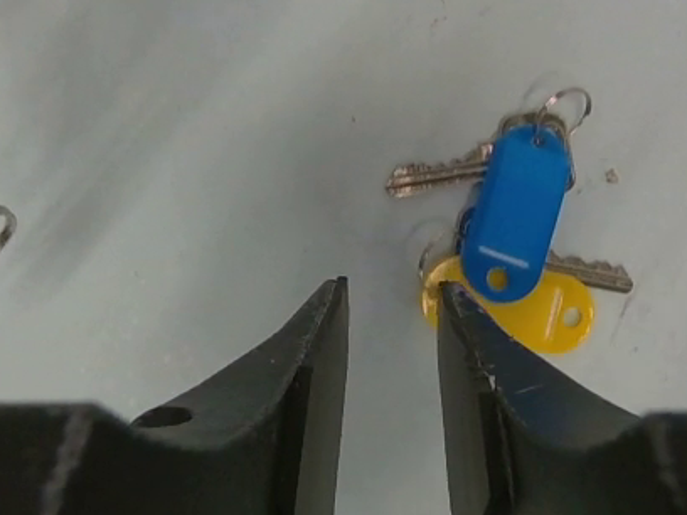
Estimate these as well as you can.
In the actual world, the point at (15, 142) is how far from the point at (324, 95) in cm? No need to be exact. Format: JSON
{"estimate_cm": 8}

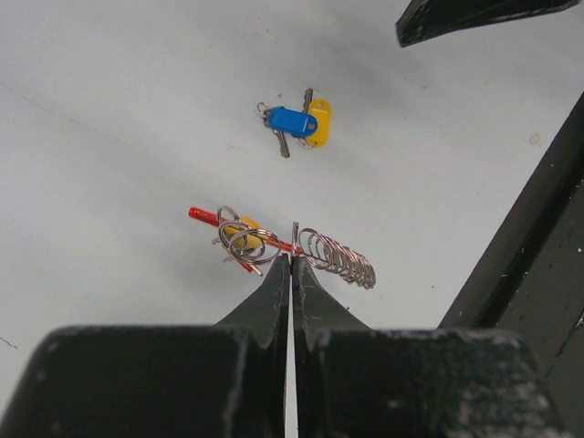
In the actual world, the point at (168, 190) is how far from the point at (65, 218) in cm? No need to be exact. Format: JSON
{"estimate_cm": 10}

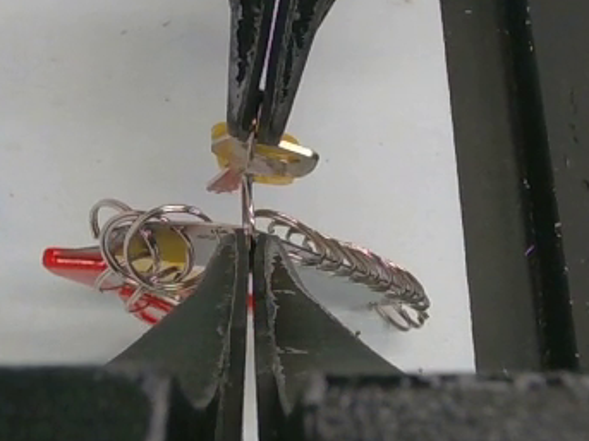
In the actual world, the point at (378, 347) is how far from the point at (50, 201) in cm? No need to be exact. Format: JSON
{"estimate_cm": 16}

